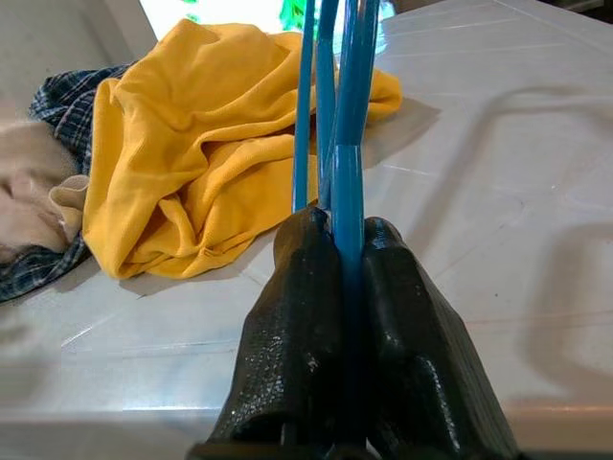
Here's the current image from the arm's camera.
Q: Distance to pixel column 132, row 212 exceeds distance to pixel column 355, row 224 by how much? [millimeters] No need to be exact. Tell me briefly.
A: 131 mm, approximately.
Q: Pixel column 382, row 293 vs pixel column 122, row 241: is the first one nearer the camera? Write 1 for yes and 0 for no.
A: 1
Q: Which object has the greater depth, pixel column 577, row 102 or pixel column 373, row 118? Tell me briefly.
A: Probably pixel column 373, row 118.
